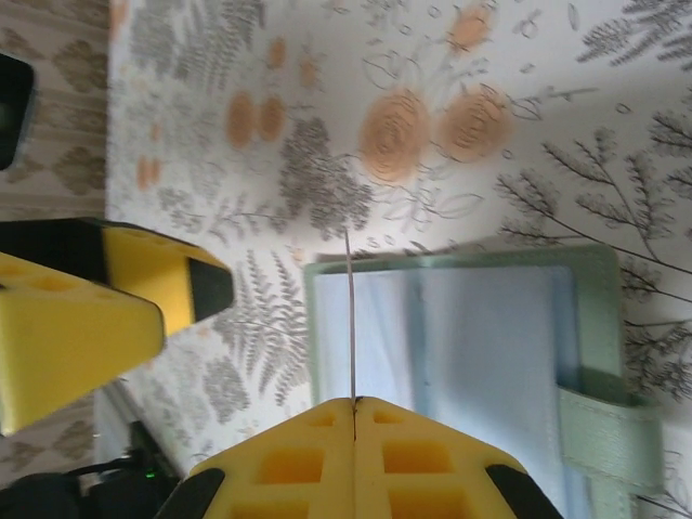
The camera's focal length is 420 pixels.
**Report the depth value at pixel column 586, row 407.
Options: 0.121 m | 0.067 m**
0.121 m

**How long would a straight line from pixel column 586, row 407 to pixel column 480, row 325 be?
Options: 0.006 m | 0.043 m | 0.012 m | 0.022 m**
0.043 m

**What's the z-distance of pixel column 480, row 325 from the camera?
Options: 0.154 m | 0.100 m**
0.154 m

**For pixel column 590, row 375 and pixel column 352, row 226, which is farther from the camera?
Options: pixel column 352, row 226 | pixel column 590, row 375**
pixel column 352, row 226

